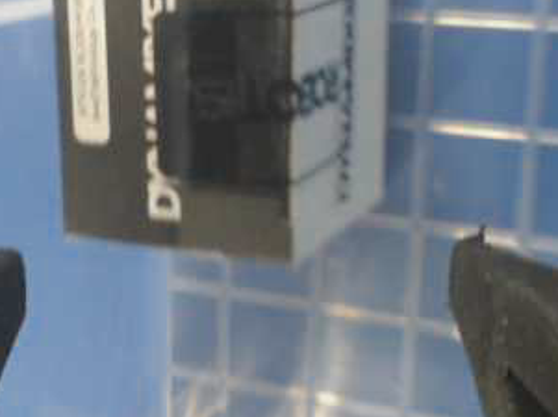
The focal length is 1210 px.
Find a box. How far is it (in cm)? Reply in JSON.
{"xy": [223, 37], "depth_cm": 20.6}
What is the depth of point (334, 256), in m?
0.259
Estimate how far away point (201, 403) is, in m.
0.285
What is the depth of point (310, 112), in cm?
21.0
